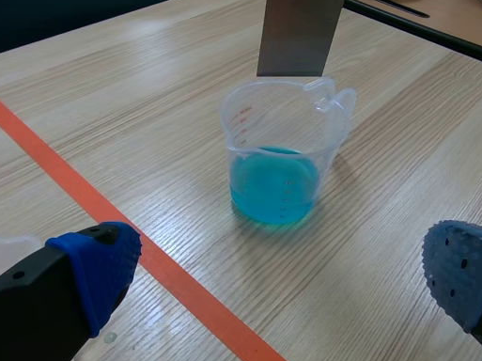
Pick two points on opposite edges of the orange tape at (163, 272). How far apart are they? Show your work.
Physical size ≈ 2.0 cm
Edges: (157, 280), (174, 261)
Apparent size = √((174 − 157)² + (280 − 261)²) = 25 px
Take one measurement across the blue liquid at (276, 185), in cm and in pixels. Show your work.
Physical size ≈ 6.9 cm
Edges: (230, 185), (318, 185)
Apparent size = 318 − 230 = 88 px
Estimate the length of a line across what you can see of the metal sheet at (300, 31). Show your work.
Physical size ≈ 4.1 cm
Edges: (263, 27), (333, 36)
Apparent size = √((333 − 263)² + (36 − 27)²) = 71 px
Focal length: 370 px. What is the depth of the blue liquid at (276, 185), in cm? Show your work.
Distance = focal length × physical size ÷ apparent size = 370 × 6.9 ÷ 88 = 29.0 cm
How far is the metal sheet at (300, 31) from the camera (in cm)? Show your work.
Distance = focal length × physical size ÷ apparent size = 370 × 4.1 ÷ 71 = 21.4 cm
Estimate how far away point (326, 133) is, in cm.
30.2
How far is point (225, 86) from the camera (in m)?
0.440
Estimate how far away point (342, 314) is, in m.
0.263
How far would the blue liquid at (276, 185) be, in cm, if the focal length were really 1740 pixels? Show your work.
Distance = focal length × physical size ÷ apparent size = 1740 × 6.9 ÷ 88 = 136.4 cm
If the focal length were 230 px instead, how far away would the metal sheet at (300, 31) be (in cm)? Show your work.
Distance = focal length × physical size ÷ apparent size = 230 × 4.1 ÷ 71 = 13.3 cm
